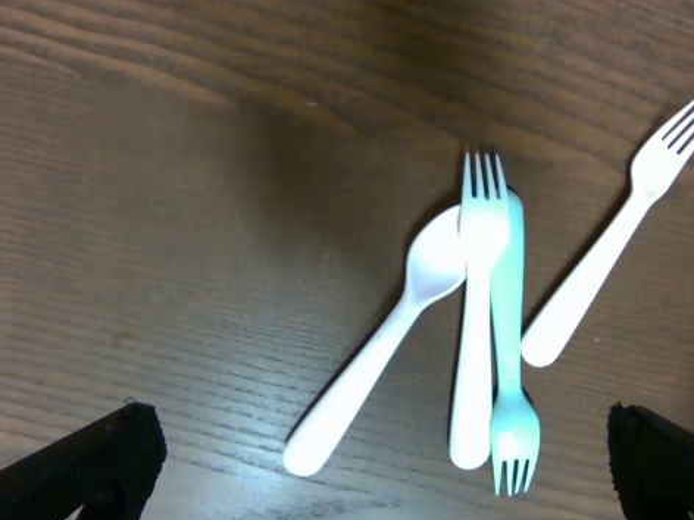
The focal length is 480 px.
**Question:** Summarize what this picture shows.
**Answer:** A white spoon, two white forks and a pale teal fork lie on a brown wooden surface, with black gripper tips at the lower edges of the view.

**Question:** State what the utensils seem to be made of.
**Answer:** They seem to be made of smooth plastic.

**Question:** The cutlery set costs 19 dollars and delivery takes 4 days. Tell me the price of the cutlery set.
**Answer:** 19 dollars

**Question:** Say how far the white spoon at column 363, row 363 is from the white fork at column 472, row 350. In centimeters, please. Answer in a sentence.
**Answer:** The actual distance between the white spoon at column 363, row 363 and the white fork at column 472, row 350 is close to 5.6 cm.

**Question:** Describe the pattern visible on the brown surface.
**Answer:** It has a streaky wood grain of darker and lighter lines.

